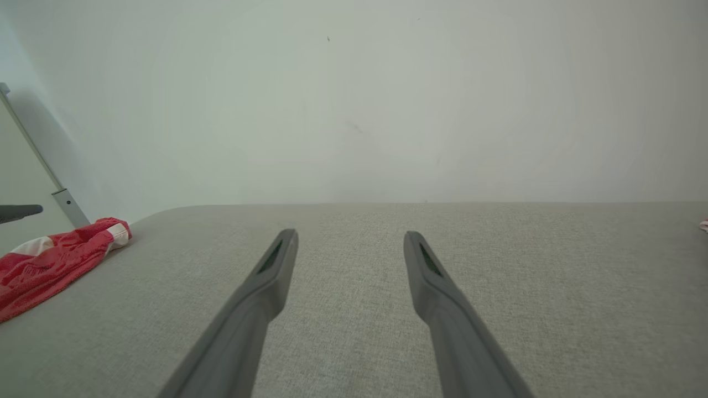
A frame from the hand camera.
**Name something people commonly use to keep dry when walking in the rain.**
an umbrella

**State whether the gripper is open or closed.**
open

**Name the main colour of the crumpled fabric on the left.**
red

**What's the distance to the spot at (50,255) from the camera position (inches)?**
about 13.9 in

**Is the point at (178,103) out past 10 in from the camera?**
yes

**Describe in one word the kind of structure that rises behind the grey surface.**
wall

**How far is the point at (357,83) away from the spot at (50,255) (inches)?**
about 21.3 in

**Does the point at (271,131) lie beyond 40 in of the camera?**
no

